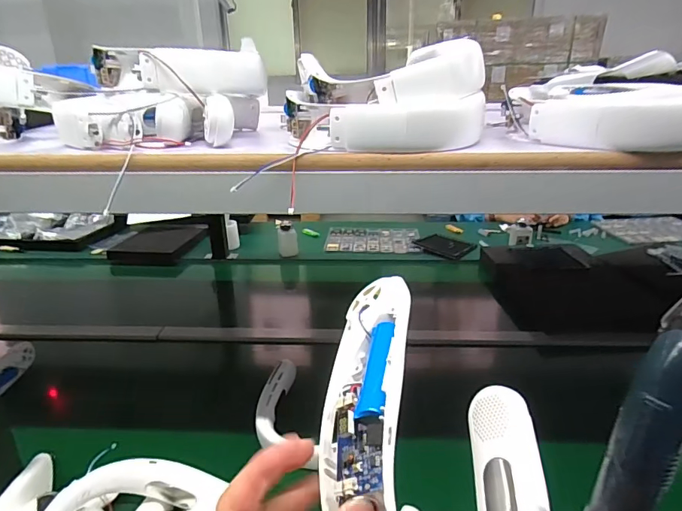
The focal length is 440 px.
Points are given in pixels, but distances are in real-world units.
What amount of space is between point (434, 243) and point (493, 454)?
3.873ft

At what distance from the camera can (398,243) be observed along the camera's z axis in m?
1.528

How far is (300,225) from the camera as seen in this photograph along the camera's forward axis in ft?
5.578

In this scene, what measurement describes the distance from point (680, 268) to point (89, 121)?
1487 mm

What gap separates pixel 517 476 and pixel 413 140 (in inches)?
11.14

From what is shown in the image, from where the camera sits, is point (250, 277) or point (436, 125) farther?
point (250, 277)

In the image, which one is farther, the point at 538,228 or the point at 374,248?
the point at 538,228

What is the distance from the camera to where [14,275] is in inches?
60.77

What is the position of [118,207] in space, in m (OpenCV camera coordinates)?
(-0.800, -0.175, 1.591)

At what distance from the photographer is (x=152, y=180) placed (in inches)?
63.87

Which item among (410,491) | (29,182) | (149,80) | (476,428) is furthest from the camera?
(29,182)

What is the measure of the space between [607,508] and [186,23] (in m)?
1.317

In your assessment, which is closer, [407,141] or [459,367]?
[407,141]

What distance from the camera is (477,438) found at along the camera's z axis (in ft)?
1.210

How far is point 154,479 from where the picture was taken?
50.7 cm

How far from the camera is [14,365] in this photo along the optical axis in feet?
2.729

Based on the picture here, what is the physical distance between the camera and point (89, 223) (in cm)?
173.9

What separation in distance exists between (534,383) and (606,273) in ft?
1.486

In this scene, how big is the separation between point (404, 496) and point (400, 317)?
35.33 inches

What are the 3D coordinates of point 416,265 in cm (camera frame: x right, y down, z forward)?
(25.0, 3.3, 145.7)

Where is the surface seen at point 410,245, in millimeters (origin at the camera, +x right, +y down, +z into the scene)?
(234, -34, 1494)

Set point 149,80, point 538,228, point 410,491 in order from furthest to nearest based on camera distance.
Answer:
point 538,228
point 410,491
point 149,80

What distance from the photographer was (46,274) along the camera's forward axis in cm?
157.4
